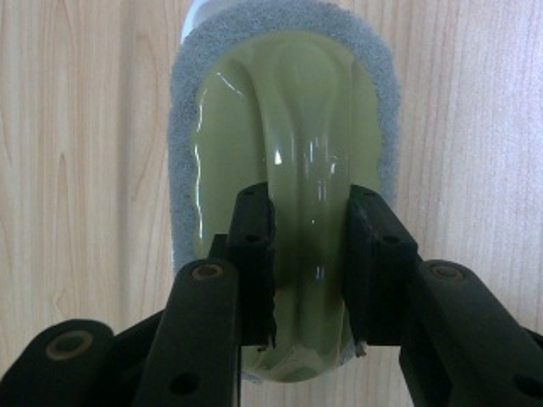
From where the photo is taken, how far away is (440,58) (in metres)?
0.165

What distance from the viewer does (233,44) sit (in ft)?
0.375

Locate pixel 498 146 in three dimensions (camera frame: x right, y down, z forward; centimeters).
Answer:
(10.0, -2.5, 16.2)

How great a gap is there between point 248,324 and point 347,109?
0.196 feet

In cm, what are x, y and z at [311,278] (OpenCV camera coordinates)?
(1.0, 2.0, 9.6)

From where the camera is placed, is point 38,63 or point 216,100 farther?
point 38,63

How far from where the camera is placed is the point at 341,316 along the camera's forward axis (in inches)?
3.92

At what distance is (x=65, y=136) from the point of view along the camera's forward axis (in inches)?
9.22

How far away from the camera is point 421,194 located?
17.4 centimetres

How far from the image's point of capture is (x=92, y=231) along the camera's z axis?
23.5 cm

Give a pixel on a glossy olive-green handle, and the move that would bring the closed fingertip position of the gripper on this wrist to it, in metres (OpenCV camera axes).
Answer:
(291, 102), offset (-0.005, -0.033, -0.017)

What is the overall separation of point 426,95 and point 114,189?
7.20 inches

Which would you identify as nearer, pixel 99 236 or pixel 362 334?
pixel 362 334

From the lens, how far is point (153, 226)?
0.221 metres

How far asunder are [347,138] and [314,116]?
10 millimetres

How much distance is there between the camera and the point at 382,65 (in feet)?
0.402

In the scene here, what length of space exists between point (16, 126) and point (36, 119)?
19 mm
